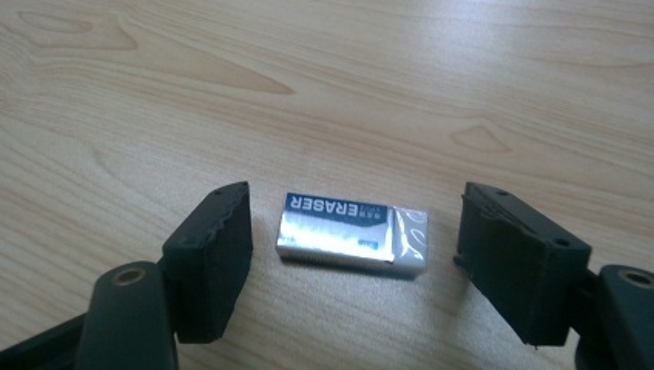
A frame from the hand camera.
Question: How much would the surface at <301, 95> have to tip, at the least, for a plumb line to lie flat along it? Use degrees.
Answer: 90 degrees

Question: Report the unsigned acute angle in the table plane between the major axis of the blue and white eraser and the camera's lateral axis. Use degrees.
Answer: 8 degrees

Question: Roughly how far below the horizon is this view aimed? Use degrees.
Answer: 65 degrees

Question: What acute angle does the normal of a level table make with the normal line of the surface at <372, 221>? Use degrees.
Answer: 9 degrees

